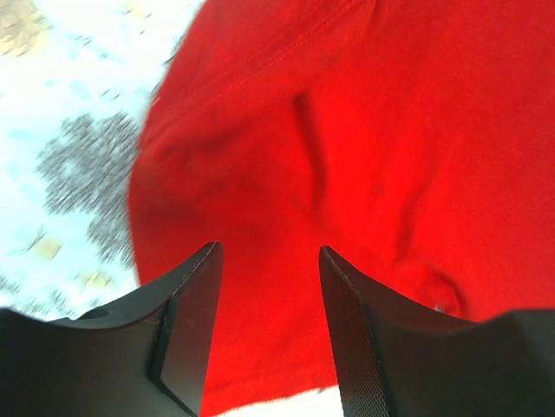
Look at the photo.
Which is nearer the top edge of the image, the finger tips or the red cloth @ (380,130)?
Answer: The red cloth @ (380,130).
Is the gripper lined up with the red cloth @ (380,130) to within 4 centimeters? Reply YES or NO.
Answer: NO.
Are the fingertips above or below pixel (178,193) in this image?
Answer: Below.
